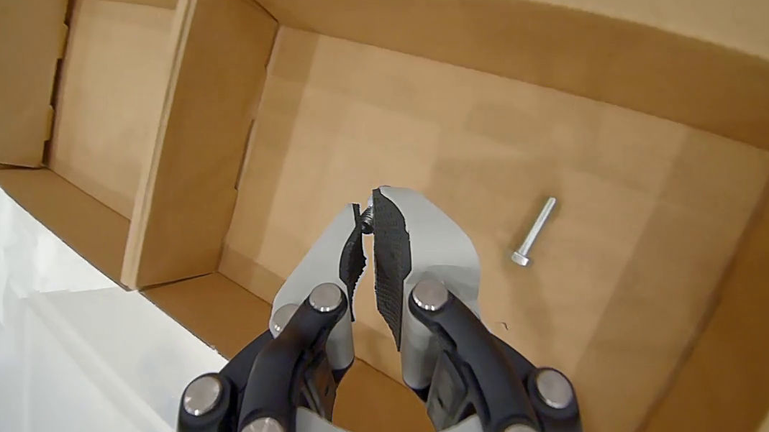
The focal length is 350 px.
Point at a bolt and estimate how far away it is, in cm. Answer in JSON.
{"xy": [532, 232], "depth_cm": 18.5}
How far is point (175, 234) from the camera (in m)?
0.243
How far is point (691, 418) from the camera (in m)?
0.138
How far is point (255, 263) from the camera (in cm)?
27.3
